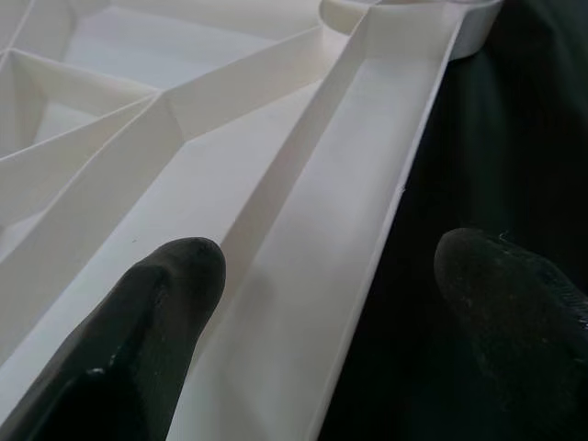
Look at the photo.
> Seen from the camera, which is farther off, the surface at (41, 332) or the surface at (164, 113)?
The surface at (164, 113).
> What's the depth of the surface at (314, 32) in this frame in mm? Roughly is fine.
~205 mm.
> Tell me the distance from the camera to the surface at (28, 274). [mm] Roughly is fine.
~128 mm.
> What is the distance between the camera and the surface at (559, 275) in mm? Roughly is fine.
~70 mm.
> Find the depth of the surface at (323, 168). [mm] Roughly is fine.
~180 mm.
